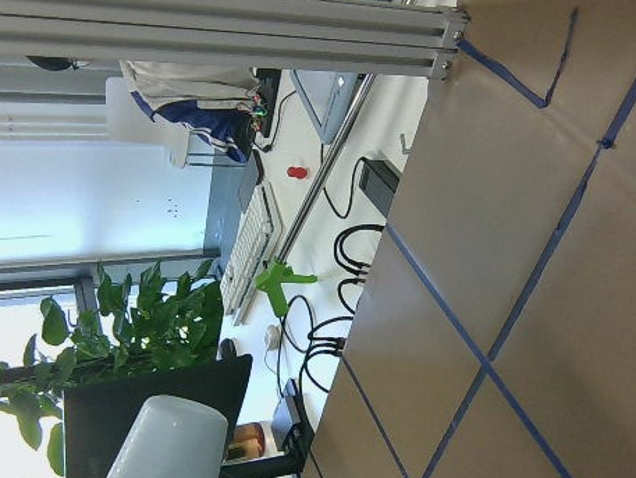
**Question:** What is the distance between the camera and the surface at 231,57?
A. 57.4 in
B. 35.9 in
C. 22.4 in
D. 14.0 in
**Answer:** C.

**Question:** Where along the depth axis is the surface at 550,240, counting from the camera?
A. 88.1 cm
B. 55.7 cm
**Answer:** B.

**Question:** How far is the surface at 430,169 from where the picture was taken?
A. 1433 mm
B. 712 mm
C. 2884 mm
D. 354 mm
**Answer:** B.

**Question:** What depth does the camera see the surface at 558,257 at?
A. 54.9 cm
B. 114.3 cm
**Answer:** A.

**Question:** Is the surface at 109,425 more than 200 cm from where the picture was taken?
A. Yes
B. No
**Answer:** B.

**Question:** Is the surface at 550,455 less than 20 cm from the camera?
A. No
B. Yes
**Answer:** A.

